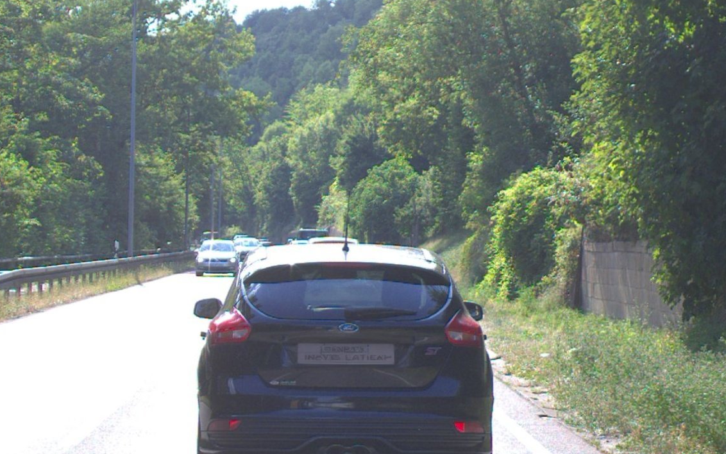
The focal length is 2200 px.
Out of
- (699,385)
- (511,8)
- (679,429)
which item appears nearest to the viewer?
(699,385)

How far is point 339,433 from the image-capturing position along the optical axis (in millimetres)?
12271

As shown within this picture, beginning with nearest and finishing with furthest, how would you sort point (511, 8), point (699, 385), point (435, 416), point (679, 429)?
point (435, 416) < point (699, 385) < point (679, 429) < point (511, 8)

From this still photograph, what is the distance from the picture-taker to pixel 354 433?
483 inches

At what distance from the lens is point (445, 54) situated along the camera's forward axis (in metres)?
62.4

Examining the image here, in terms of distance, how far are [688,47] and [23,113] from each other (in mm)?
54747

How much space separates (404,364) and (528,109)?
49746mm

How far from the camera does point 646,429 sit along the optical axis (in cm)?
1719

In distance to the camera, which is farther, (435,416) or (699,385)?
(699,385)

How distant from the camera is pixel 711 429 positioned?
15.4m

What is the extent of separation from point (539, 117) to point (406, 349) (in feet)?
162

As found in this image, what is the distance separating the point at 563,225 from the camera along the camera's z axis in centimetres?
4390

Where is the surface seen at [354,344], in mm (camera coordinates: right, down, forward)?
(-50, 654, 12337)

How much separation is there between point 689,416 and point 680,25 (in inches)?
381

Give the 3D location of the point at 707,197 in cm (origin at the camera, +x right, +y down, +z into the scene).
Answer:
(381, -33, 2433)

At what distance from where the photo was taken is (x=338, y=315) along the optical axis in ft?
40.7

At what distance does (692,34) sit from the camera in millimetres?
26707

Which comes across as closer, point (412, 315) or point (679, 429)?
point (412, 315)

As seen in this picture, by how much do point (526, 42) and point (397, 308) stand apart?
50.6 m

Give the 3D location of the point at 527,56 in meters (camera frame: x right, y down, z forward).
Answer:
(4.67, -4.81, 62.52)

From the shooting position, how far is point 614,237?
37.4 metres

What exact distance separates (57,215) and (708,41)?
1813 inches
